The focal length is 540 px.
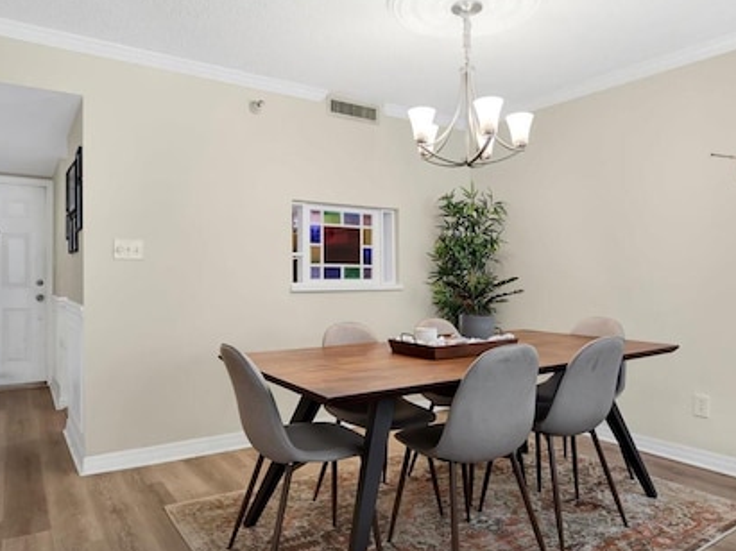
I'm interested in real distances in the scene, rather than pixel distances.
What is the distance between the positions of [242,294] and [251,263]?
0.70ft

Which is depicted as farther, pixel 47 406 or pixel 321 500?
pixel 47 406

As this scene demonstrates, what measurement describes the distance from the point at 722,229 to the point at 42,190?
18.6 ft

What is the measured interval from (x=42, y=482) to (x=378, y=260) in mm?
2718

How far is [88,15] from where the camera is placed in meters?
2.69

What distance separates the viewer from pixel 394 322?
14.2 feet

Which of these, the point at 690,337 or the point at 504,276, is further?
the point at 504,276

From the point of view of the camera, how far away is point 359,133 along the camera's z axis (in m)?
4.10

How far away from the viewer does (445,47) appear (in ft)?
10.4

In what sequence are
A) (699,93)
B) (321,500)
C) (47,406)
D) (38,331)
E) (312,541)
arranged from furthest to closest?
(38,331)
(47,406)
(699,93)
(321,500)
(312,541)

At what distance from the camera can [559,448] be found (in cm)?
351

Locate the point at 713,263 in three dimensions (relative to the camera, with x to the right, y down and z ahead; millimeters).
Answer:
(2001, -68, 3174)

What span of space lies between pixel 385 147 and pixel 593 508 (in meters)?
2.85

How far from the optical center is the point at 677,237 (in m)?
3.34

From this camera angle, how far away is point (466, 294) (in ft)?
13.2

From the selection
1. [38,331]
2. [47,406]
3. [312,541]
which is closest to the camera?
[312,541]

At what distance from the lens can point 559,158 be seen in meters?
4.04

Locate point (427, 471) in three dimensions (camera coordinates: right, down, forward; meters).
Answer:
(0.33, 1.12, 3.09)

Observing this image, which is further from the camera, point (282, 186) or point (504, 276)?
point (504, 276)

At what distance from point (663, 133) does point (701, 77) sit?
1.17 feet

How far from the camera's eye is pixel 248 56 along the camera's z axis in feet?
10.7

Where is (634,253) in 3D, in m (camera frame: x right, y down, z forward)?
(1.74, -0.15, 3.57)

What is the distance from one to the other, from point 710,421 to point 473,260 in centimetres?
186
